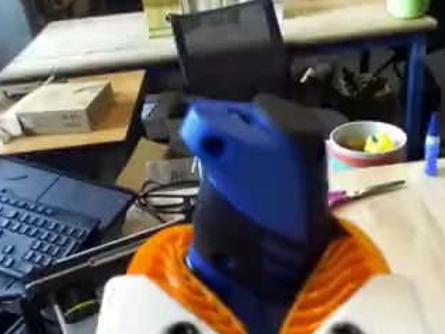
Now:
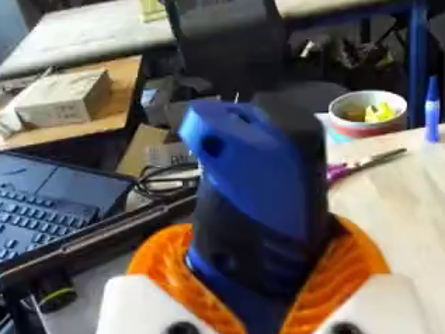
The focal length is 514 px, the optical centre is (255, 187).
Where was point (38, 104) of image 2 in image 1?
[40, 111]
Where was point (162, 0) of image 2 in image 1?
[169, 18]
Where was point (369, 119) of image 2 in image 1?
[369, 150]
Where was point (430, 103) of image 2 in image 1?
[430, 138]
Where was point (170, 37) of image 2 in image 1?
[174, 54]
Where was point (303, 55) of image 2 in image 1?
[303, 80]
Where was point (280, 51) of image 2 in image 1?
[281, 75]
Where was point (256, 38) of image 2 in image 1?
[258, 61]
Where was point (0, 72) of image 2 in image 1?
[2, 76]
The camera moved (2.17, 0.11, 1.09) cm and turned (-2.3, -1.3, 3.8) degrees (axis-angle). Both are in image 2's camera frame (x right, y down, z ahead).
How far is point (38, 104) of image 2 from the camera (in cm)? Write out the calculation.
Match in image 1: (40, 111)
Lens distortion: small
Without the rotation = (40, 111) rotated by (2.3, 1.3, -3.8) degrees = (47, 105)
Parallax in x = 47 - 38 = 9 px, too small to triangulate
Depth by eye ≈ 145.7 cm
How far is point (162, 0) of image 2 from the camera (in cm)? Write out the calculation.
Match in image 1: (169, 18)
Lens distortion: small
Without the rotation = (169, 18) rotated by (2.3, 1.3, -3.8) degrees = (168, 1)
Parallax in x = 168 - 162 = 6 px, too small to triangulate
Depth by eye ≈ 200.3 cm
